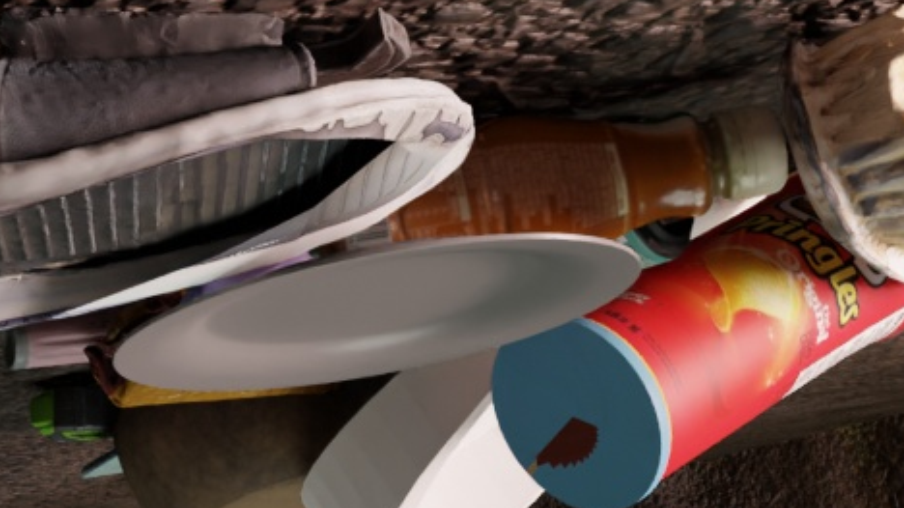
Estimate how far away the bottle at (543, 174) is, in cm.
63.3
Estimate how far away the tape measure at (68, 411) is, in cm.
105.6
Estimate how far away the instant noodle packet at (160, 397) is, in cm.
81.9
